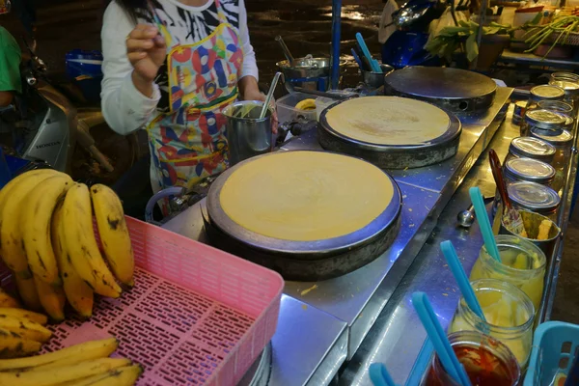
Q: Estimate how far from the lens the banana seen at <85, 242> is.
Options: 0.45 m | 0.90 m
A: 0.90 m
Q: What's the depth to the blue spoon in jar seen at <461, 278>?
Options: 0.90 m | 0.49 m | 0.27 m
A: 0.90 m
Q: in the picture how much farther away the spot at <219, 86> is than the stainless steel cup seen at <247, 130>
Options: 1.54 m | 0.32 m | 0.71 m
A: 0.32 m
Q: Seen from the camera, which is farther off, the spot at <209, 23> or the spot at <178, 299>?
Options: the spot at <178, 299> | the spot at <209, 23>
A: the spot at <209, 23>
Q: So how far away from us is the spot at <446, 174> in this picture?
Options: 2.25 m | 3.69 m | 1.38 m
A: 1.38 m
Q: Calculate the distance from the blue spoon in jar seen at <461, 278> to the stainless steel cup seen at <247, 130>.
Options: 0.38 m | 0.66 m
A: 0.66 m
